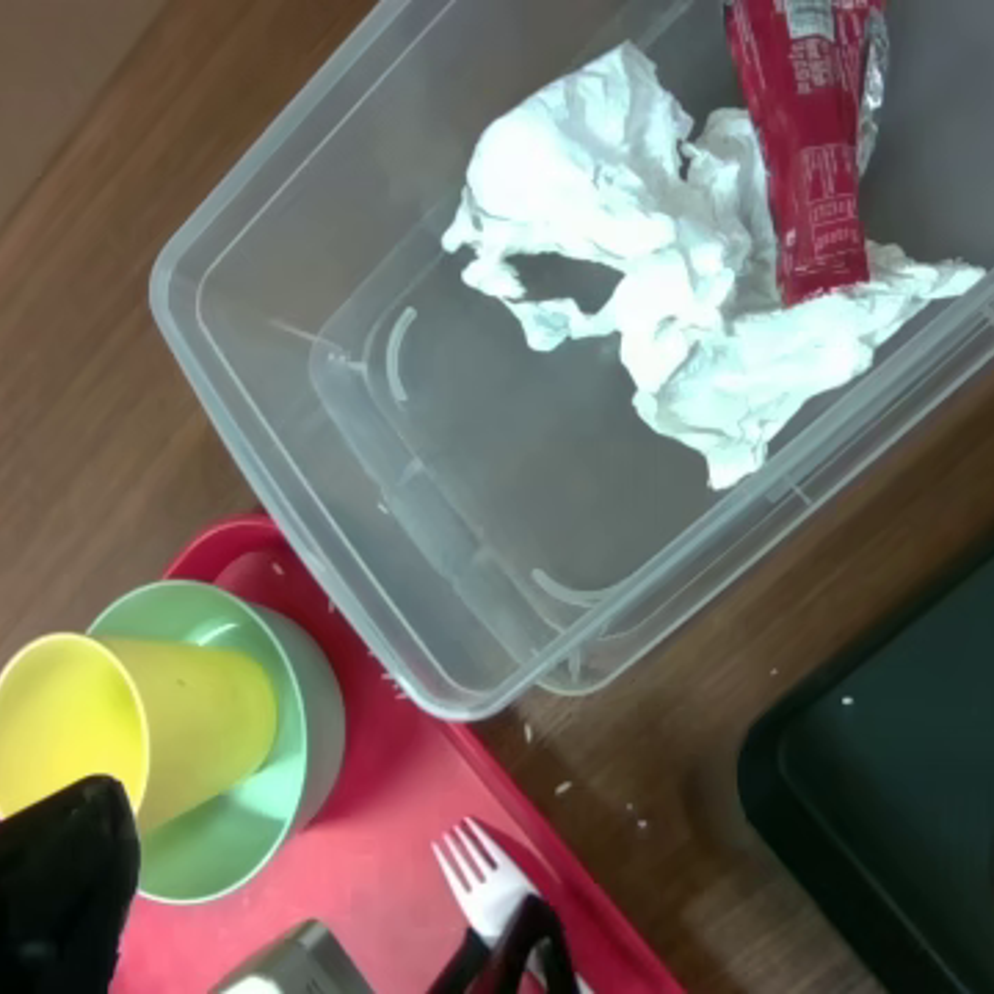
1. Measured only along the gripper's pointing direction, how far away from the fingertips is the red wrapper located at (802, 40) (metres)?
0.264
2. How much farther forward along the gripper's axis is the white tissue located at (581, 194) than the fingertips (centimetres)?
22.9
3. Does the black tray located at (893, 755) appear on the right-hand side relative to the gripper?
Yep
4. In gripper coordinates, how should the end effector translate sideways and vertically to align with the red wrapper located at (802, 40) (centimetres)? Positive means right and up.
[+7.8, +8.6]
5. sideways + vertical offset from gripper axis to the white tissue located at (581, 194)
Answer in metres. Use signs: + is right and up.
[+0.004, +0.039]
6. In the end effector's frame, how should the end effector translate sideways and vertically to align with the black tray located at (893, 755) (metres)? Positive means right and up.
[+0.108, -0.130]
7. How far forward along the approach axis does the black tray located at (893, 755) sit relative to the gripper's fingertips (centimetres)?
16.2
